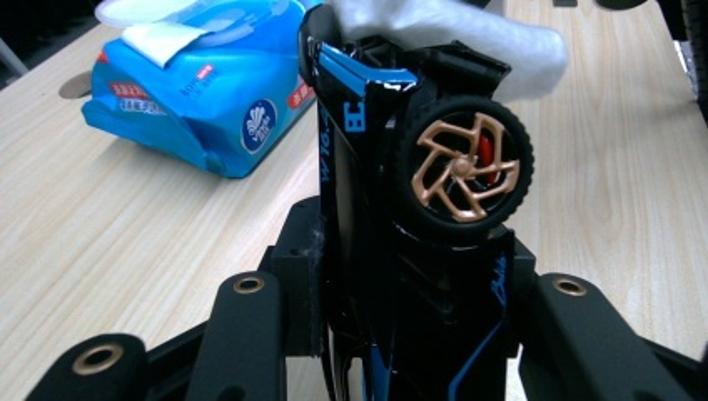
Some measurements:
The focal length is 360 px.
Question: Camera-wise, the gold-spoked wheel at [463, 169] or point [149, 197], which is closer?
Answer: The gold-spoked wheel at [463, 169].

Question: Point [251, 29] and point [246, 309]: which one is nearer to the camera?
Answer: Point [246, 309].

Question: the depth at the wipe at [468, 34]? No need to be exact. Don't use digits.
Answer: Seven centimetres.

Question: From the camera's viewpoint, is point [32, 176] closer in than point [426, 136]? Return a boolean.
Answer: False

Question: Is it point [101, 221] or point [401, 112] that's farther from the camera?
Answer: Point [101, 221].

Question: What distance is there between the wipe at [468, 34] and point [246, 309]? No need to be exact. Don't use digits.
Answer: Six centimetres.

